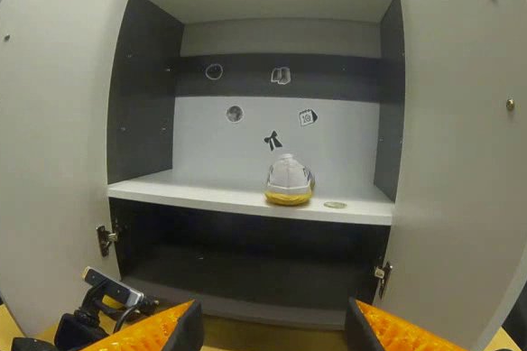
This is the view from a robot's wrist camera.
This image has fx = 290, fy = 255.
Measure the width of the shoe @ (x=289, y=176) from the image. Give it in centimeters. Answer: 6.7 centimetres
